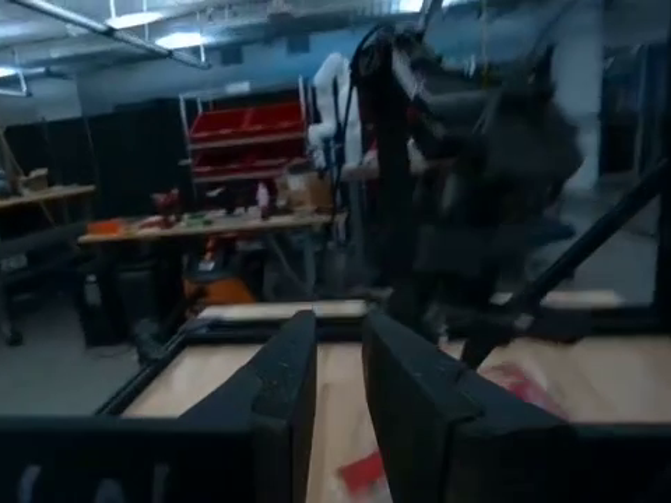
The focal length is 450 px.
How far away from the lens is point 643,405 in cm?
49.1

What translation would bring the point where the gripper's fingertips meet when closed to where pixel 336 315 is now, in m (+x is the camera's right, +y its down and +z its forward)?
(-0.003, 0.088, 0.660)

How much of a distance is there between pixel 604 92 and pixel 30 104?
595.0 cm

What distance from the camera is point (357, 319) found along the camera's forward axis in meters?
0.747

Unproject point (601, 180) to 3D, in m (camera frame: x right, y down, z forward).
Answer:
(2.559, -0.680, 4.534)

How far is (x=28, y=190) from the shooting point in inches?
145.98

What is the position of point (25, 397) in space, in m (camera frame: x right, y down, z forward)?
(-1.676, 0.791, 2.310)

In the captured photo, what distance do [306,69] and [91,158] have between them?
7.866 feet

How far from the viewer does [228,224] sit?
9.588 feet

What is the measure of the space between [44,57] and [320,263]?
4020mm

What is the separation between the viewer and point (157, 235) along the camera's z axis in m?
2.843

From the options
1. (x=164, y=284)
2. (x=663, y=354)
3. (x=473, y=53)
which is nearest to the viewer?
(x=663, y=354)

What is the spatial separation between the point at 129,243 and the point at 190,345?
2584mm

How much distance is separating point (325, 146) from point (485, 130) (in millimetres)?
2589

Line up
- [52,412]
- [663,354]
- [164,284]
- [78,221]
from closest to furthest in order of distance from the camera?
1. [663,354]
2. [52,412]
3. [164,284]
4. [78,221]

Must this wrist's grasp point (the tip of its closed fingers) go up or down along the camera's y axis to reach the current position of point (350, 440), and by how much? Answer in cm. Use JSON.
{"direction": "down", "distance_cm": 17.5}

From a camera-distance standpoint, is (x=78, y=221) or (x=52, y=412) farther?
(x=78, y=221)

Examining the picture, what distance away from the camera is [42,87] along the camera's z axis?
482.4 centimetres

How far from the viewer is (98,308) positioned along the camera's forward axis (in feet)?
9.300

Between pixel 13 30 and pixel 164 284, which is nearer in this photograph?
pixel 164 284

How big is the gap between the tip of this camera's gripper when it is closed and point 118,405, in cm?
54.7

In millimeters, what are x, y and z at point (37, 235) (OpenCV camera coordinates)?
(-2436, -132, 3510)

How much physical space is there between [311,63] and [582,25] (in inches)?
103.18

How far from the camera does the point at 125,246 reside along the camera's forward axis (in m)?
3.036

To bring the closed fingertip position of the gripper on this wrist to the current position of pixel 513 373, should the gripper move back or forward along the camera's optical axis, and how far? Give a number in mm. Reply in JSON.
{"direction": "forward", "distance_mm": 437}

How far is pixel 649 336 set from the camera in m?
0.642

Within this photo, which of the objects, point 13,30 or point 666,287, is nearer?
point 666,287
